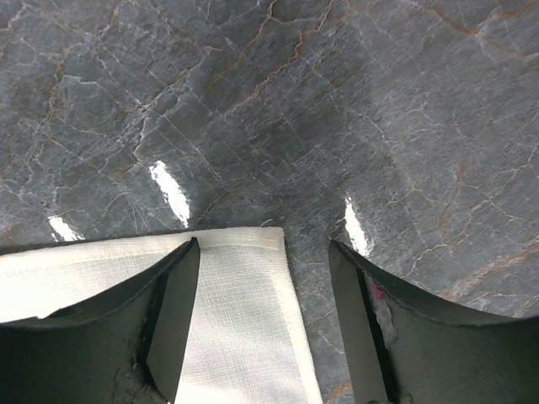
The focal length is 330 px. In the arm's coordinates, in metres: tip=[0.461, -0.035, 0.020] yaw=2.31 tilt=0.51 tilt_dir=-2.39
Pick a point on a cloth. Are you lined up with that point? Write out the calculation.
Cloth: at (248, 353)
Going straight down, the gripper lands at: (263, 246)
Error right in the image ≈ -0.009 m
Error up in the image ≈ -0.070 m
Image right, in the arm's axes = (cos(yaw), sin(yaw)) = (cos(2.31), sin(2.31)) = (-0.674, 0.739)
Image up, in the arm's axes = (-sin(yaw), cos(yaw)) = (-0.739, -0.674)
Move = error right * image right + error up * image up = -0.009 * (-0.674, 0.739) + (-0.070) * (-0.739, -0.674) = (0.058, 0.041) m
New position = tip + move = (0.461, -0.035) + (0.058, 0.041) = (0.519, 0.006) m
Distance to move = sqrt(0.058^2 + 0.041^2) = 0.071 m
Lined up (within 0.02 m)? 0.071 >= 0.02, so no
